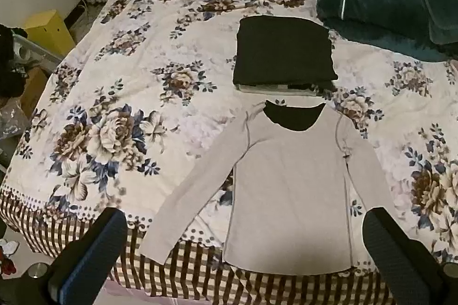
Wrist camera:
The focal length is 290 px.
Question: For the light grey long-sleeved shirt and the folded black garment, whose distance to the camera is larger?
Answer: The folded black garment.

Question: Would you mind estimating how wide the folded black garment is?
Answer: 0.282 m.

Question: The folded black garment at pixel [284, 52] is how far from the light grey long-sleeved shirt at pixel [288, 183]?
Answer: 0.375 m.

